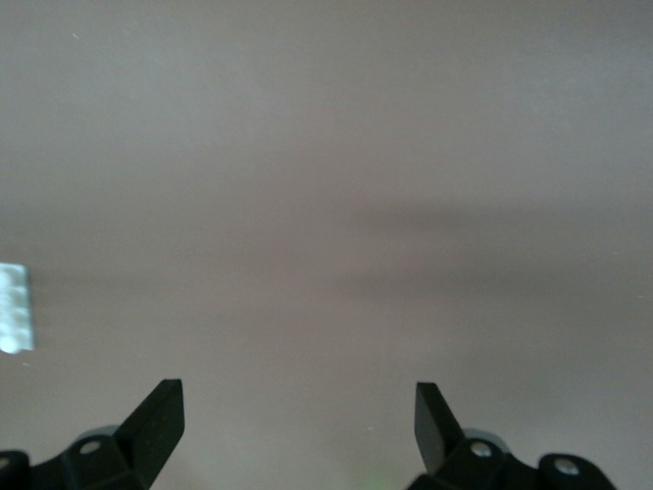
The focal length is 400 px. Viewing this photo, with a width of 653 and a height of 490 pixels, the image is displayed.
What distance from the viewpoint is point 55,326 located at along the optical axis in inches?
21.88

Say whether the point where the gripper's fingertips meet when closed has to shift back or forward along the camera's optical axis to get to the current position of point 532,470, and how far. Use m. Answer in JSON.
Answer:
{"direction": "back", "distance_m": 0.061}

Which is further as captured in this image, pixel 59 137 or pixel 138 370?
pixel 138 370

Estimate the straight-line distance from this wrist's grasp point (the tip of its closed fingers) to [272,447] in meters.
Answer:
0.523

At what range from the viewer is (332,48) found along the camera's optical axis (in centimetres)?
46.0

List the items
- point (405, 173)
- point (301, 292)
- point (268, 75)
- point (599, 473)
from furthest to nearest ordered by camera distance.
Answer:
point (301, 292) → point (405, 173) → point (268, 75) → point (599, 473)

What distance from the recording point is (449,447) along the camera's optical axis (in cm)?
11.3

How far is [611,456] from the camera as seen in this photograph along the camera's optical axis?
0.619m

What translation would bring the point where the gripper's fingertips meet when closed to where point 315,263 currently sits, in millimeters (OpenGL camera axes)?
(-7, 37, -368)

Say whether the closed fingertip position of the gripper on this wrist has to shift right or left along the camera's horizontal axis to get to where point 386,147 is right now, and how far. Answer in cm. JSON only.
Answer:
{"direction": "right", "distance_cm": 8.2}

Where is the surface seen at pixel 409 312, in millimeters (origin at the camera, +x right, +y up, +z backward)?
(112, -92, -551)

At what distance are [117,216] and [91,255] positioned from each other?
0.069 m

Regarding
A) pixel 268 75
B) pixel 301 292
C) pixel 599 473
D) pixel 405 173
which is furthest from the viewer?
pixel 301 292

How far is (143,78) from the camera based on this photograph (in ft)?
1.537

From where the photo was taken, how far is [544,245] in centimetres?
52.6

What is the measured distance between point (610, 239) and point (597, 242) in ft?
0.058

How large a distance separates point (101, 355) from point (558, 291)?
0.657 meters

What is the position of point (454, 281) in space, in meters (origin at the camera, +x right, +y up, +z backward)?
(0.171, -0.047, -0.539)

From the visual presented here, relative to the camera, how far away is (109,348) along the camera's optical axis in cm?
56.6

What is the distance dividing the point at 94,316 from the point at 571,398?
27.98 inches

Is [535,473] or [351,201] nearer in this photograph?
[535,473]

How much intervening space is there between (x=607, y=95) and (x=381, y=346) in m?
0.430

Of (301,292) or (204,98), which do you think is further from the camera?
(301,292)

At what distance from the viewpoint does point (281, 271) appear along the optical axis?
53.5cm

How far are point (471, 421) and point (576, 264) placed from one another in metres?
0.279

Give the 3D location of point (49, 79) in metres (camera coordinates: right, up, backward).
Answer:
(-0.335, 0.201, -0.469)

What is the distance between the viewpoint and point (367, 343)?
564 millimetres
